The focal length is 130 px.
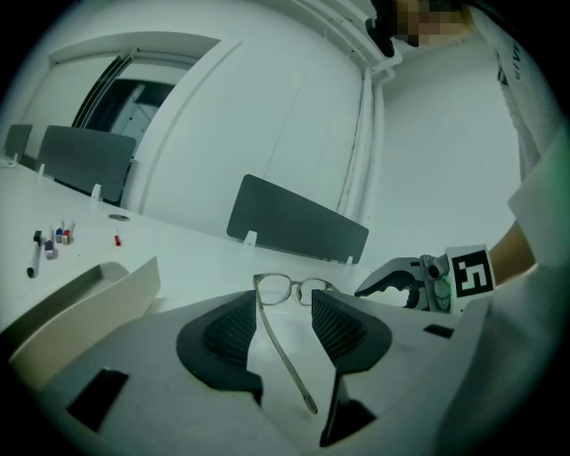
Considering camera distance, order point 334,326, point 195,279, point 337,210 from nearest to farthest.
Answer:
point 334,326
point 195,279
point 337,210

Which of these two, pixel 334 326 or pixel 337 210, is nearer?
pixel 334 326

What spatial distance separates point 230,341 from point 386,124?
1705 millimetres

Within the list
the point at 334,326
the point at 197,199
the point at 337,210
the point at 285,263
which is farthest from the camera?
the point at 337,210

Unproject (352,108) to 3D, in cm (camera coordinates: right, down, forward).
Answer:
(54.3, -97.9, 83.6)

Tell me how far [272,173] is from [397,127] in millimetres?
1271

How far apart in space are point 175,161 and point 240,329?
66.4 centimetres

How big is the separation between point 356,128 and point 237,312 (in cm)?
130.3

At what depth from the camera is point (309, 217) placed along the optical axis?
23.95 inches

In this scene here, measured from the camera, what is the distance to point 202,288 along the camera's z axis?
17.5cm

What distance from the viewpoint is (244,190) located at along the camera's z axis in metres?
0.469

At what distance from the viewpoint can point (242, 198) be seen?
47.1 centimetres

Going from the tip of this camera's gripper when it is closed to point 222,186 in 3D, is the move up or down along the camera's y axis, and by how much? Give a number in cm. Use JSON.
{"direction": "up", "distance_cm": 22.7}

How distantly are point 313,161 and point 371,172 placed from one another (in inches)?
21.51

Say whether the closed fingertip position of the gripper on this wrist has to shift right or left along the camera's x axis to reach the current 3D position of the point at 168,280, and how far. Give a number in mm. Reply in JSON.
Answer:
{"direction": "left", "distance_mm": 180}

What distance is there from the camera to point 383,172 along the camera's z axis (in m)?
0.917

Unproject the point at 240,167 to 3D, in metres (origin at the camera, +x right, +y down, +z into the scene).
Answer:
(-0.211, -0.265, 0.565)

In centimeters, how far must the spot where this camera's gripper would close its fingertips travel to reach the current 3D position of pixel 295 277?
25.1

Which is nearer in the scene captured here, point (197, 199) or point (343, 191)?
point (197, 199)

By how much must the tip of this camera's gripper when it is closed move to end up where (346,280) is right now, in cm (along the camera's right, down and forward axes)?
(21.0, 14.6, 33.4)

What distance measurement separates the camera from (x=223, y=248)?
1.251 ft

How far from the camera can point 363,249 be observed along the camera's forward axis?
3.044ft

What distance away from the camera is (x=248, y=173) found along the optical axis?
1.921 ft

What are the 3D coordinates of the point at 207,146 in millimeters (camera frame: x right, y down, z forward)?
(-346, -347, 486)

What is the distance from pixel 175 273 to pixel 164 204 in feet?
1.516

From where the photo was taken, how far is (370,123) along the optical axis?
0.928 m

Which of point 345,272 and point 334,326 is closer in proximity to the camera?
point 334,326
